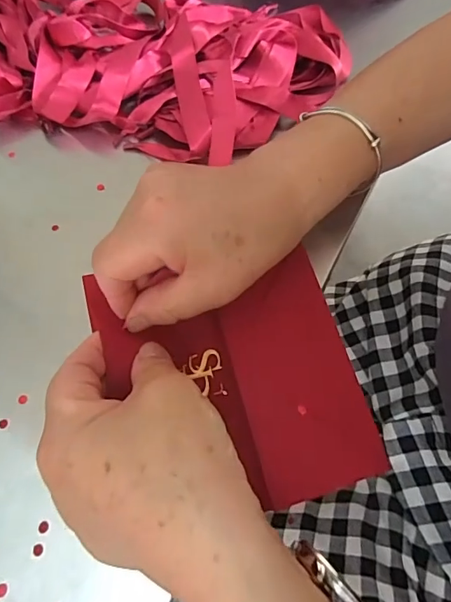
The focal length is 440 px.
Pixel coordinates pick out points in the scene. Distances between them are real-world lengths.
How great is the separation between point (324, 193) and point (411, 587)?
12.68 inches

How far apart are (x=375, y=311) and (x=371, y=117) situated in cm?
24.8

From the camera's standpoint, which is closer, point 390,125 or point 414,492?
point 390,125

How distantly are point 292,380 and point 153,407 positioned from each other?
10.8 centimetres

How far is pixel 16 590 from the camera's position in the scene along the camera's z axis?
0.746 feet

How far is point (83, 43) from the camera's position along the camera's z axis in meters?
0.34

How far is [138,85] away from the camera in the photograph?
13.24 inches

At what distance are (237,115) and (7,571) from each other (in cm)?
30.9

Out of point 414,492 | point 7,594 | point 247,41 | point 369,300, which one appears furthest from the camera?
point 369,300

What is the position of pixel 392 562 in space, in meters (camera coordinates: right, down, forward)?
(0.128, 0.196, 0.393)

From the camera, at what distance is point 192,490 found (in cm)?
16.3

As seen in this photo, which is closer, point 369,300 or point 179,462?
point 179,462

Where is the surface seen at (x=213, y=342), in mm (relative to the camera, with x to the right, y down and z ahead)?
(-8, 22, 265)

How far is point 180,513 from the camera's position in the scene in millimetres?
163

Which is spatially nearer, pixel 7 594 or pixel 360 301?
pixel 7 594

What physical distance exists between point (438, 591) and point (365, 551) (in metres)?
0.05

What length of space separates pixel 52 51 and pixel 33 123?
0.216ft

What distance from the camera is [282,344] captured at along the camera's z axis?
0.891 feet

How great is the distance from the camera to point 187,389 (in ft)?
0.63

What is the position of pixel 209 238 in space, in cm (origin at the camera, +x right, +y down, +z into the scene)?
(-0.8, -3.0, 19.8)

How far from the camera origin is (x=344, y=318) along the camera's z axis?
0.48 metres

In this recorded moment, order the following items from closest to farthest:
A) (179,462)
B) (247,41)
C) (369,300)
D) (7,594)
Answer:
(179,462) < (7,594) < (247,41) < (369,300)

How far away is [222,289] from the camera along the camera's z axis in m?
0.22
